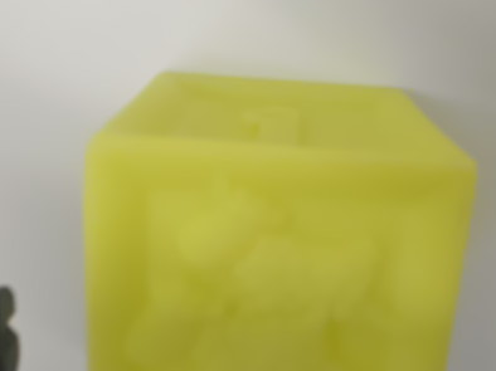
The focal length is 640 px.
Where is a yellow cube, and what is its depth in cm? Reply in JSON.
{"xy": [277, 225], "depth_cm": 9.5}
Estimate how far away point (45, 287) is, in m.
0.16
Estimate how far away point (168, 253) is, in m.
0.10
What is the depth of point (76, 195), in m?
0.15
